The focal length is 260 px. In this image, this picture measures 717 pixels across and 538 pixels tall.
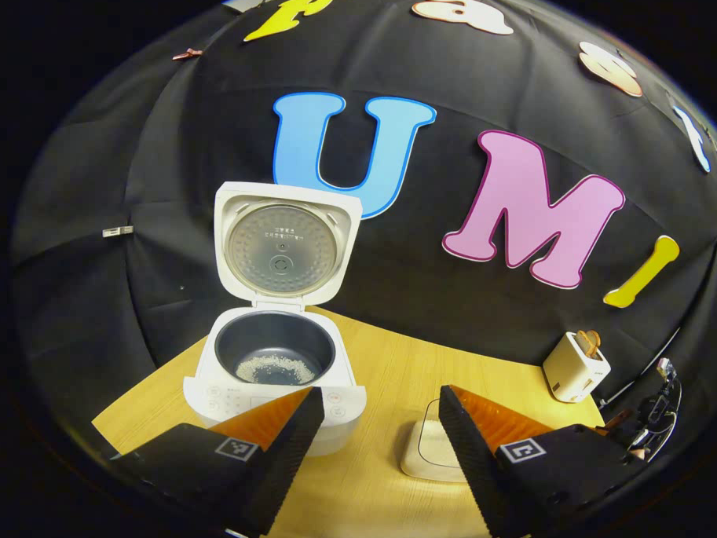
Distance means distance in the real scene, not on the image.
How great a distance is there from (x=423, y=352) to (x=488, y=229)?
419 mm

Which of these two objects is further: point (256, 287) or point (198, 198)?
point (198, 198)

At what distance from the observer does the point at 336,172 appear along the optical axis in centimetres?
46.8

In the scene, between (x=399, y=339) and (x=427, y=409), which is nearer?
(x=427, y=409)

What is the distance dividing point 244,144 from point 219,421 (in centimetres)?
59.4

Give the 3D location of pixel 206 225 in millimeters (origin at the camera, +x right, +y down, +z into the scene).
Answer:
(-442, -145, 624)

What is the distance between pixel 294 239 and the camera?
0.41 metres

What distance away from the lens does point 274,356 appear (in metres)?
0.46

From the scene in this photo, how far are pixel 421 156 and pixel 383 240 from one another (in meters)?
0.21

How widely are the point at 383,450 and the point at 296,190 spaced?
0.51m

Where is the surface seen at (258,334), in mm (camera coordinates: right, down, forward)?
(-197, 142, 449)

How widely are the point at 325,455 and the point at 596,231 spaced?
0.72 metres

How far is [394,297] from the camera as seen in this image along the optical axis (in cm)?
61.1

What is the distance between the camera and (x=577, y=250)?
0.39m

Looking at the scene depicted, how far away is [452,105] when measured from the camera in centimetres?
34.1

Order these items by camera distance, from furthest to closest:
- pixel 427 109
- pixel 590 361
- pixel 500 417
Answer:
pixel 590 361 > pixel 427 109 > pixel 500 417

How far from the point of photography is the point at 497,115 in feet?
1.06

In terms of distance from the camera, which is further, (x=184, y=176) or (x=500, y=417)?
(x=184, y=176)

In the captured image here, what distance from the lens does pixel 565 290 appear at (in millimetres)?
447

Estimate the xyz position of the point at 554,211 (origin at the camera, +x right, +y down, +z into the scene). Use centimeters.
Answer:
(37.4, -13.4, 36.9)

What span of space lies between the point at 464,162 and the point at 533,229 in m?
0.20

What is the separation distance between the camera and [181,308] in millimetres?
679

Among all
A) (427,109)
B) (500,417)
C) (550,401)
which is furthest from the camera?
(550,401)
